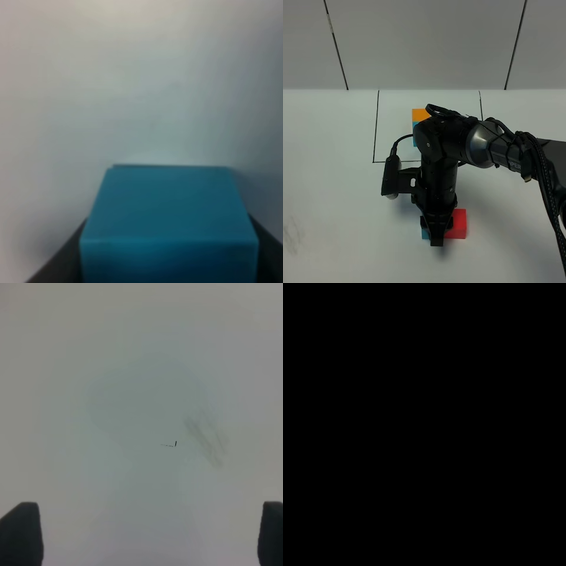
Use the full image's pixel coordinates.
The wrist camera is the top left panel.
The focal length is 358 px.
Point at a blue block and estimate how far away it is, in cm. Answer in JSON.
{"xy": [168, 225], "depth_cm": 10.3}
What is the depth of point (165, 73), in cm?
12.0
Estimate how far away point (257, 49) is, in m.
0.116
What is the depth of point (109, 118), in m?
0.126
